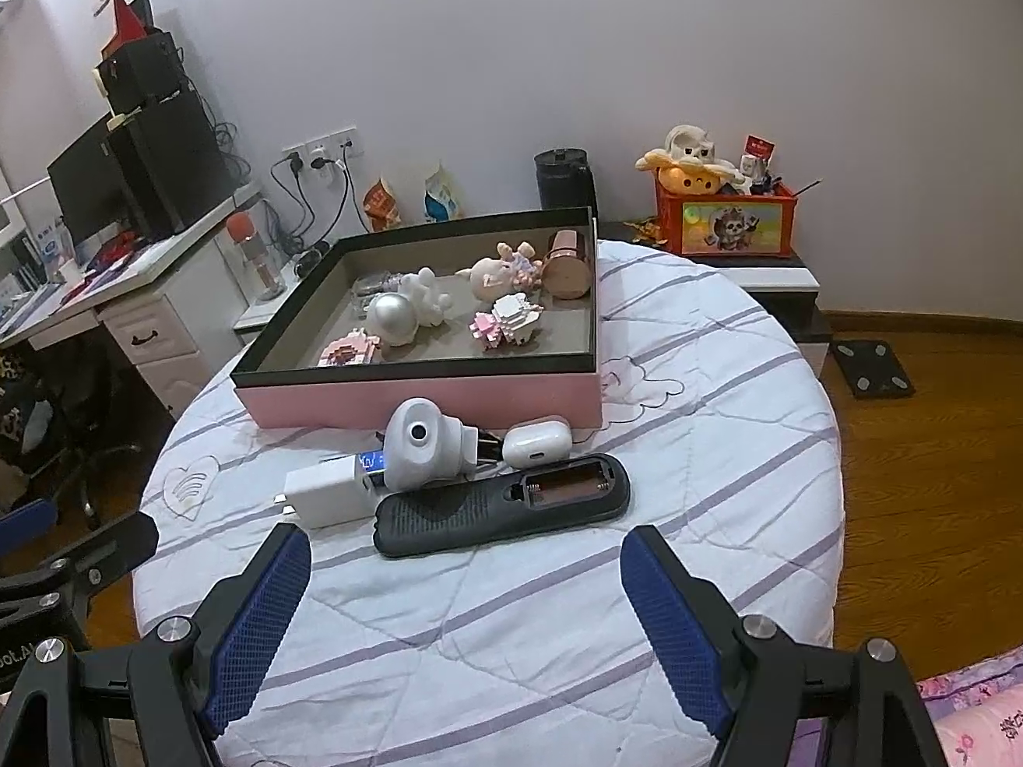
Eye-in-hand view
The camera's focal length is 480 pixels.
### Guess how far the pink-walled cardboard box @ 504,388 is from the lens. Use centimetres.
~30.0cm

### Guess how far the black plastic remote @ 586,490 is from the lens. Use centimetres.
~26.2cm

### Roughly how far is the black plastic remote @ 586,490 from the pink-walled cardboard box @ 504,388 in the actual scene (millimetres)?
~83mm

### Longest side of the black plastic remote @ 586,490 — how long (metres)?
~0.150m

